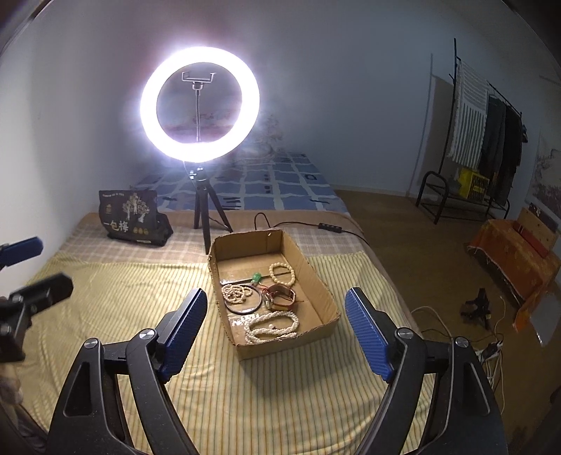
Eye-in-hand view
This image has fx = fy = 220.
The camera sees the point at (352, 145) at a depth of 165.2 centimeters.
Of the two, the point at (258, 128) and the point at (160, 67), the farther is the point at (258, 128).
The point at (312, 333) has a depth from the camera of 28.5 centimeters.
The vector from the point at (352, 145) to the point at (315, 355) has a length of 174.8 centimeters.
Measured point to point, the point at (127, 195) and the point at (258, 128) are 82.0 centimeters apart.
